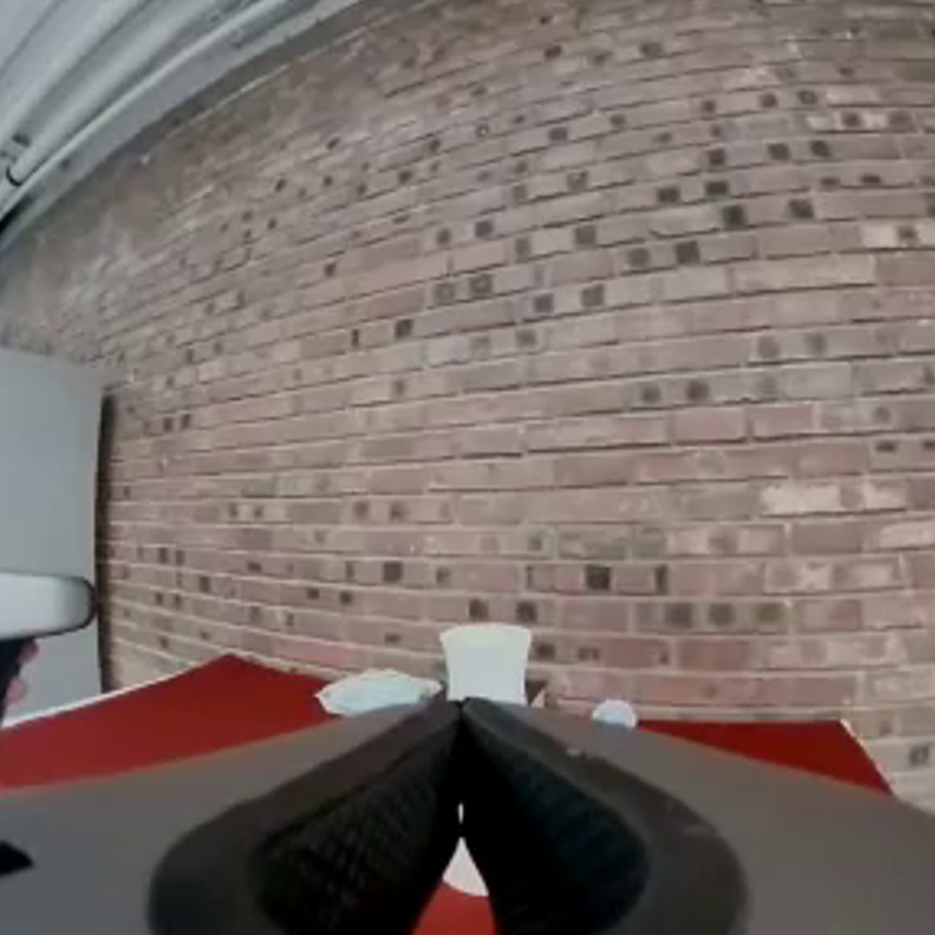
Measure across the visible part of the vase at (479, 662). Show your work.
True span: about 6.9 cm
Opposite edges: (446, 660), (527, 665)
Span in pixels = sqrt((527 - 446)^2 + (665 - 660)^2) = 81 px
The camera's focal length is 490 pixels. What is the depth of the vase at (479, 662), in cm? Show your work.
Depth = focal length * true span / span in pixels = 490 * 6.9 / 81 = 41.7 cm
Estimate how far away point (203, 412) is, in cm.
114.8
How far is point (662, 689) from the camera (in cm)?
71.0
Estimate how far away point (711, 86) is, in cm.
72.6
